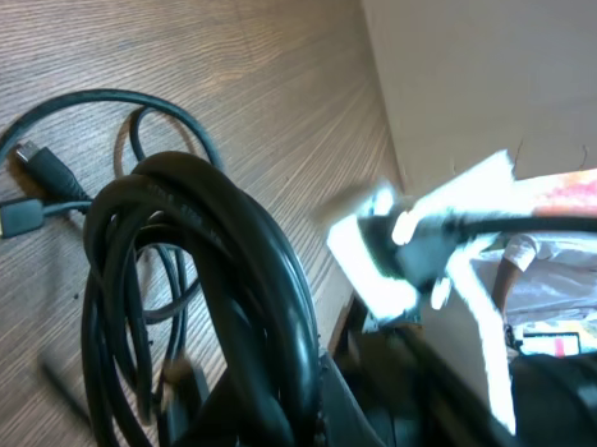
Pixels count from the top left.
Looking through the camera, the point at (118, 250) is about 4.4 in away.
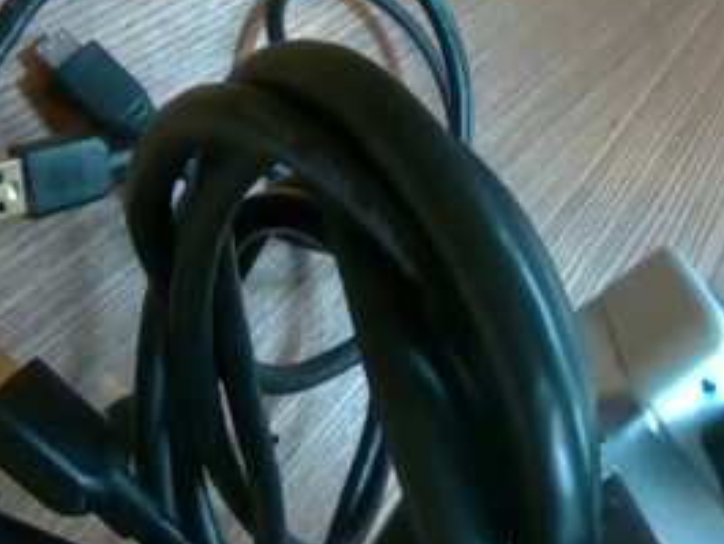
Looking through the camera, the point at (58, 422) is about 5.4 in away.
